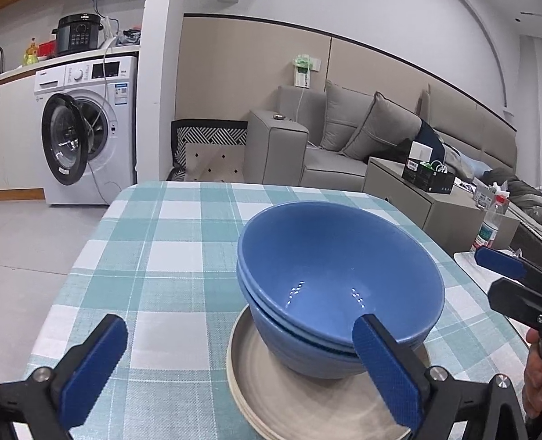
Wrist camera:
What is the true 3D distance from the spot at x=130, y=61 to the spot at x=370, y=46? [metres] Answer in JSON.
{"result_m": 1.697}
Tell me the distance from the viewpoint to the spot at x=298, y=49. [metres] Answer in JSON.
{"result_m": 1.616}
camera to the spot at x=78, y=38 distance pls
[metres] Answer in JSON.
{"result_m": 0.927}
distance camera the spot at x=130, y=61
[metres] Answer in JSON.
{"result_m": 1.012}
